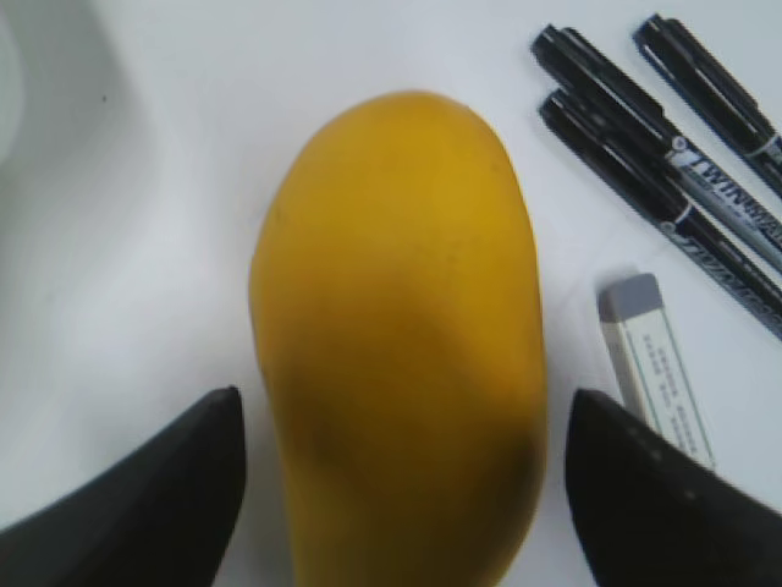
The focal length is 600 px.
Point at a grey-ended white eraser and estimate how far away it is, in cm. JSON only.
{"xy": [644, 354], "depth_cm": 16.1}
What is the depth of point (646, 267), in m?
0.173
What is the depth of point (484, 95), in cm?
16.9
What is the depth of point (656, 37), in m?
0.173
